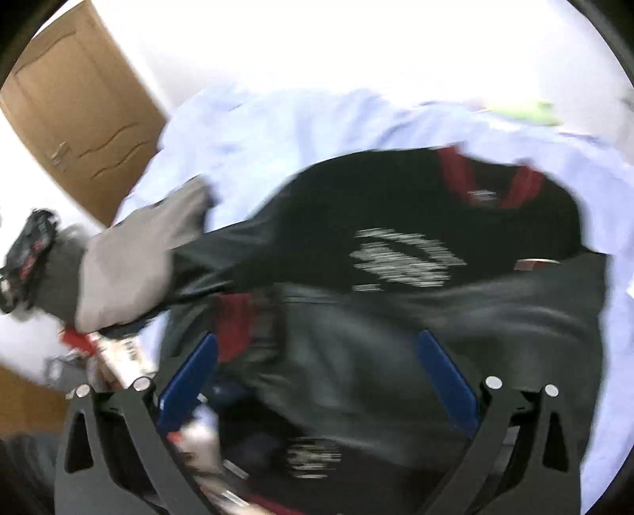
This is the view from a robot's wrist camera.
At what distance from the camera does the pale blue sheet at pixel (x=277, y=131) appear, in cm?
50.8 cm
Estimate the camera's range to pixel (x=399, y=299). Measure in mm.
319 mm
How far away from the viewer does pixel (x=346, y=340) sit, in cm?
30.0 cm
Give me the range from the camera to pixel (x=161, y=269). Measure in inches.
16.0 in
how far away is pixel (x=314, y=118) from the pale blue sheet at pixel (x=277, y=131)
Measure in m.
0.090 m
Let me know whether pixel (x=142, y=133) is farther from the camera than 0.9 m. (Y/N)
Y
